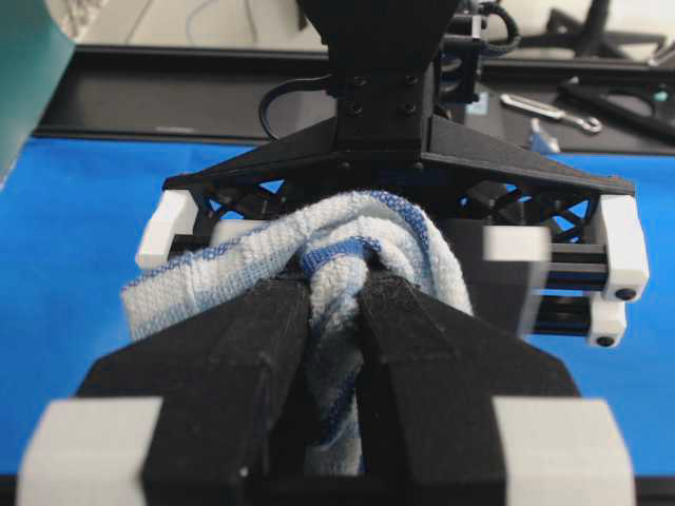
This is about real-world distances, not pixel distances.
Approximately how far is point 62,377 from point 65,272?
108 mm

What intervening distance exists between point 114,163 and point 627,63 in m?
0.583

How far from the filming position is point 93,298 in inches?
21.01

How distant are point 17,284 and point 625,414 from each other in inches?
18.56

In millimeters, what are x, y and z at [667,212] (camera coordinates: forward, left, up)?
(596, -305, 32)

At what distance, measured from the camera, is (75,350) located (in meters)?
0.497

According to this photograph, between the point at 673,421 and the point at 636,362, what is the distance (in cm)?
4.9

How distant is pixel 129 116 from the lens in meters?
0.733

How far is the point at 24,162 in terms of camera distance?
66.4cm

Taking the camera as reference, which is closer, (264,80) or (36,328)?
(36,328)

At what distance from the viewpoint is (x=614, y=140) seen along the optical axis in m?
0.693

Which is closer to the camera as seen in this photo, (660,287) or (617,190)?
(617,190)

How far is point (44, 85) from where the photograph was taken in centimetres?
74.6

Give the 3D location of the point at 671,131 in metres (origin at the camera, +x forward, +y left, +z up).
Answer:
(0.691, -0.358, 0.122)

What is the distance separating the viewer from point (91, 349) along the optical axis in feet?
1.633

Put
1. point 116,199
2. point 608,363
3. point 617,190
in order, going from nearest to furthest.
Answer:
point 617,190 < point 608,363 < point 116,199

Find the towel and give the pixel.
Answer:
(348,226)

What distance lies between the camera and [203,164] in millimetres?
656
